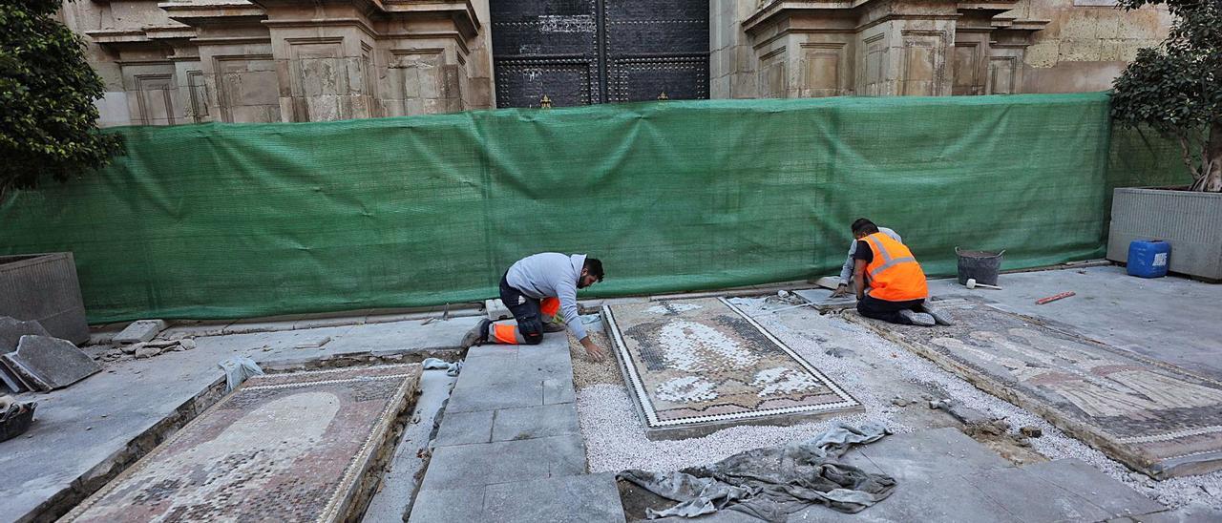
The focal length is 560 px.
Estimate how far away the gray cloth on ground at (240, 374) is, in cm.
419.9
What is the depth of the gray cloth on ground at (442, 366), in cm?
440.2
